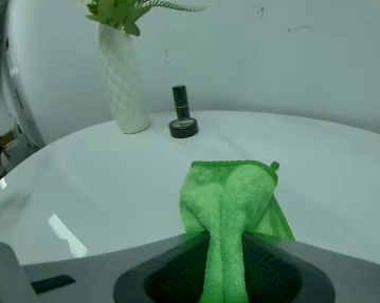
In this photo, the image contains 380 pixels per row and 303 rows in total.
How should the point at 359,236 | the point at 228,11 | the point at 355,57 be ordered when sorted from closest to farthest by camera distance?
the point at 359,236 < the point at 355,57 < the point at 228,11

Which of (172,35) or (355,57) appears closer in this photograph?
(355,57)

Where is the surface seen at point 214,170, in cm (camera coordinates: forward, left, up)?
(12.9, -2.0, -1.6)

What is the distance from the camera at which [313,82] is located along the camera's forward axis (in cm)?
24.0

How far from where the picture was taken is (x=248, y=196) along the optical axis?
10.3 centimetres

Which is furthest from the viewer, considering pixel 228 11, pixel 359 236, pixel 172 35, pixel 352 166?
pixel 172 35

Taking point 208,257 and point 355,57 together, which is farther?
point 355,57

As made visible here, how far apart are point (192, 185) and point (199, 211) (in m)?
0.02

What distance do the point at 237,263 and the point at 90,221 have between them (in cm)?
14.8

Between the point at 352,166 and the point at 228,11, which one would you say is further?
the point at 228,11

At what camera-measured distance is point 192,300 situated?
0.08 metres

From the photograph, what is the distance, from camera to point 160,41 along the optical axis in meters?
0.38

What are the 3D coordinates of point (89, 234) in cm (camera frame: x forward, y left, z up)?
(13.8, 10.0, -7.7)

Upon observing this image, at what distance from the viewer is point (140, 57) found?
439 mm

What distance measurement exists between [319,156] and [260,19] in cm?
28.2

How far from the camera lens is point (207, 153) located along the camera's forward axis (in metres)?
0.22

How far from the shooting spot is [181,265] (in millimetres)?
71

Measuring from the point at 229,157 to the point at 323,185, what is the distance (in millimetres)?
119

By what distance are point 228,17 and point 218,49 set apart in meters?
0.07

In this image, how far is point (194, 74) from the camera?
1.236 ft

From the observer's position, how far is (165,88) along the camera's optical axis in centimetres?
44.1

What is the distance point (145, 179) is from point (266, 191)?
140 millimetres

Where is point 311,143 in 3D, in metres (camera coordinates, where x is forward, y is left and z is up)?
(0.196, -0.181, 0.013)
